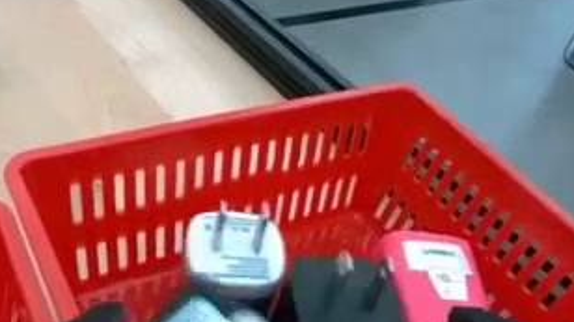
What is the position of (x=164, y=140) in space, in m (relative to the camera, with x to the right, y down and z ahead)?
(-0.038, -0.006, 0.185)

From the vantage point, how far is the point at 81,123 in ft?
0.876

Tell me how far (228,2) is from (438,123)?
0.173 metres

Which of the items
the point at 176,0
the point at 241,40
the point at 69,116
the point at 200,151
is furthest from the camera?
the point at 176,0

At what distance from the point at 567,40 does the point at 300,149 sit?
264.3cm

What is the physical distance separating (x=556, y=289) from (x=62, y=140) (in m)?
0.196

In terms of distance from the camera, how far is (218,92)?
1.010 feet

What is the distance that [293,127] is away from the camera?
21.3 cm

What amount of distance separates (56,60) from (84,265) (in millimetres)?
146

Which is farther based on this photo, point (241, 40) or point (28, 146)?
point (241, 40)

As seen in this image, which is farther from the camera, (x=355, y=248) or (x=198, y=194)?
(x=355, y=248)

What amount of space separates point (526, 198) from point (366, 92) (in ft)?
0.214

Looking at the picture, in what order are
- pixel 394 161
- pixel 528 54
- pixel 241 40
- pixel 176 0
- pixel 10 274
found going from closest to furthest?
pixel 10 274
pixel 394 161
pixel 241 40
pixel 176 0
pixel 528 54

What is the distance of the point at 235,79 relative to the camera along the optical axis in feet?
1.050

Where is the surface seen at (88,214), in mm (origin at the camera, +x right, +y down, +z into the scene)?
(-61, 16, 180)

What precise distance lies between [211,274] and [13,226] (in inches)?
2.15

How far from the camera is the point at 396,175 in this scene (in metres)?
0.239

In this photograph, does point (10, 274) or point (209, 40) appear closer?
point (10, 274)

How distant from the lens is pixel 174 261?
20.9cm

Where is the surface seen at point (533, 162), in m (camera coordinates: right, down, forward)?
(0.713, 0.011, 1.857)

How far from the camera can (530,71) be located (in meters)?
2.304

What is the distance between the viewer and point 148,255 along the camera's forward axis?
202mm

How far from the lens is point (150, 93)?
296mm
